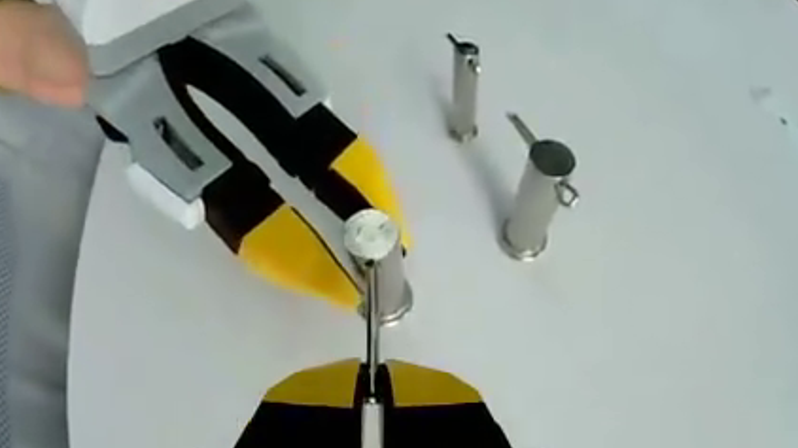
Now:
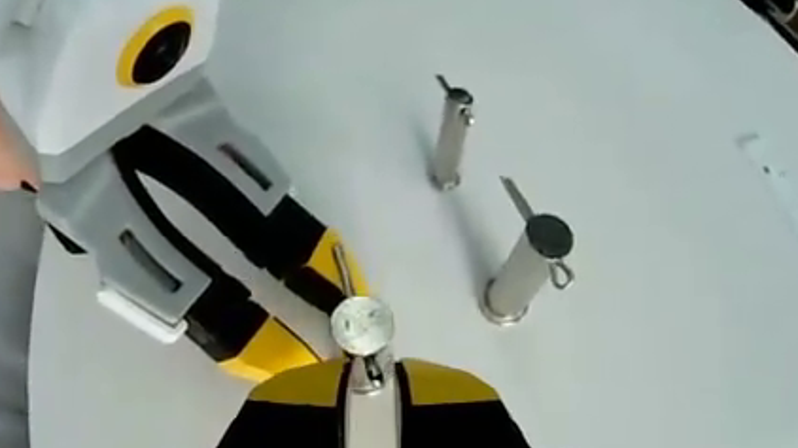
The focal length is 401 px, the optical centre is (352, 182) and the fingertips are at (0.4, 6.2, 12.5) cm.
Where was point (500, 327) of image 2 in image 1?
[520, 262]
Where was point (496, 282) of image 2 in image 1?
[512, 220]
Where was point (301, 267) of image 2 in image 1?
[327, 169]
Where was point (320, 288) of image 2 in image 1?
[343, 193]
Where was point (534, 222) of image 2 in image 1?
[537, 146]
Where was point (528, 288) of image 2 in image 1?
[542, 218]
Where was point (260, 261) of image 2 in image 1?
[289, 167]
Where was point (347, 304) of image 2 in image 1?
[363, 214]
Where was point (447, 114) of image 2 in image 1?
[457, 67]
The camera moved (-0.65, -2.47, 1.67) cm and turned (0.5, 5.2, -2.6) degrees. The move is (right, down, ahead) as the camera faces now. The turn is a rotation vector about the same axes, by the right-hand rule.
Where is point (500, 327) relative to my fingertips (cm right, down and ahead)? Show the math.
In image 1: (520, 262)
Lens distortion: too large to triangulate
Estimated depth ≈ 17.2 cm
Right of the camera ≈ 7.0 cm
Down from the camera ≈ 6.9 cm
Offset = (right, down, depth) - fingertips = (7.0, 6.9, 17.2) - (0.4, 6.2, 12.5) = (6.6, 0.7, 4.7) cm
Would closing now pinch that exact spot? no
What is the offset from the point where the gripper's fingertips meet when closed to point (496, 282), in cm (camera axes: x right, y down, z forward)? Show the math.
In image 1: (512, 220)
Lens distortion: too large to triangulate
Estimated depth ≈ 16.6 cm
Right of the camera ≈ 6.4 cm
Down from the camera ≈ 4.5 cm
Offset = (right, down, depth) - fingertips = (6.4, 4.5, 16.6) - (0.4, 6.2, 12.5) = (6.0, -1.7, 4.1) cm
Would closing now pinch that exact spot? no
